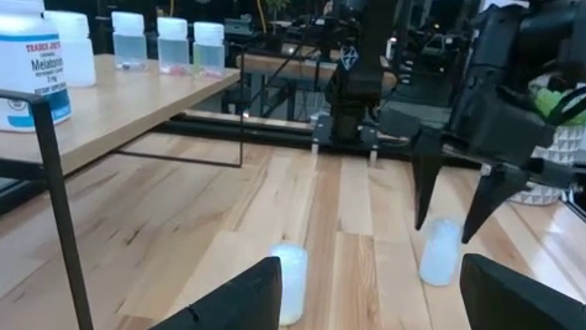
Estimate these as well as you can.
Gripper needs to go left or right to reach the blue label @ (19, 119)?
left
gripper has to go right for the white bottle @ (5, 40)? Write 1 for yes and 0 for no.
0
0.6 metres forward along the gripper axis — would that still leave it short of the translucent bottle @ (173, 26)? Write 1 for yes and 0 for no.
0
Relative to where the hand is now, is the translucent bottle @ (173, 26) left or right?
left
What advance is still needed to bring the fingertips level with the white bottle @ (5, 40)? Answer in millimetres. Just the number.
142
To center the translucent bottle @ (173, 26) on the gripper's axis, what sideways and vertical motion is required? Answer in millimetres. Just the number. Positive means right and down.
-185, -89
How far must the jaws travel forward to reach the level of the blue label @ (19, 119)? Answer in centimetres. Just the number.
14.1
